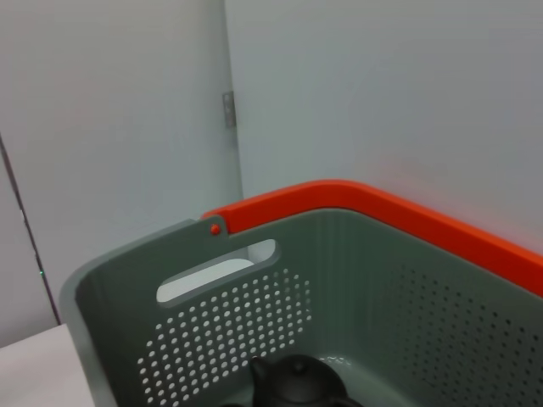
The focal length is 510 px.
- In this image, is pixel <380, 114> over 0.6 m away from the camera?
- No
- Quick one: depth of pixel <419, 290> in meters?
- About 0.418 m
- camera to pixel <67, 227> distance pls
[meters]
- About 0.583 m
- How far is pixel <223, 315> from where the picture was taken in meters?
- About 0.444 m
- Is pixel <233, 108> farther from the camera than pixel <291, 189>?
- Yes
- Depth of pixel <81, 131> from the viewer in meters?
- About 0.548 m
